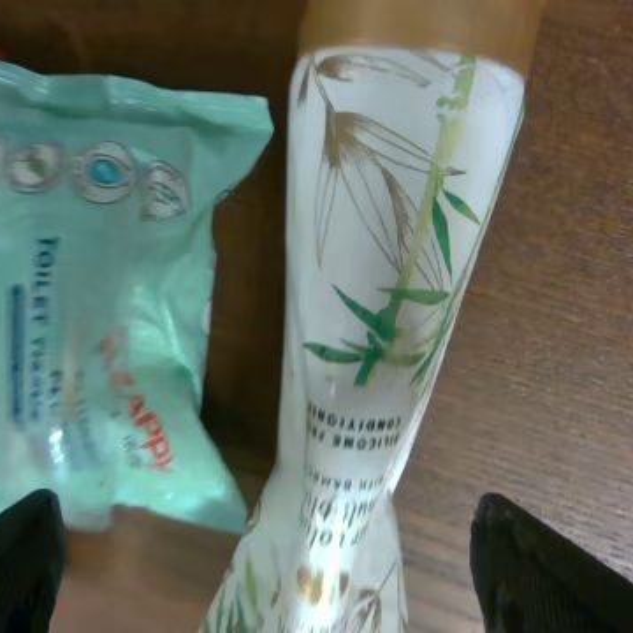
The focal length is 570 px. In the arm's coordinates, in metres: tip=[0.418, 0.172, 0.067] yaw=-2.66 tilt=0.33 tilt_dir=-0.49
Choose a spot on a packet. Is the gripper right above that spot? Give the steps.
Packet: at (106, 157)
Spot straight below the gripper: (284, 467)
Offset right in the image: about -0.043 m
Offset up in the image: about 0.064 m
Image right, in the arm's axes = (cos(yaw), sin(yaw)) = (cos(-2.66), sin(-2.66)) = (-0.886, -0.463)
Image up, in the arm's axes = (-sin(yaw), cos(yaw)) = (0.463, -0.886)
Move = offset right * image right + offset up * image up = -0.043 * (-0.886, -0.463) + 0.064 * (0.463, -0.886) = (0.068, -0.037) m
Goal = tip + move = (0.418, 0.172) + (0.068, -0.037) = (0.486, 0.135) m
Length of the move = sqrt(0.068^2 + (-0.037)^2) = 0.077 m
Lined up (within 0.02 m)? 0.077 >= 0.02, so no
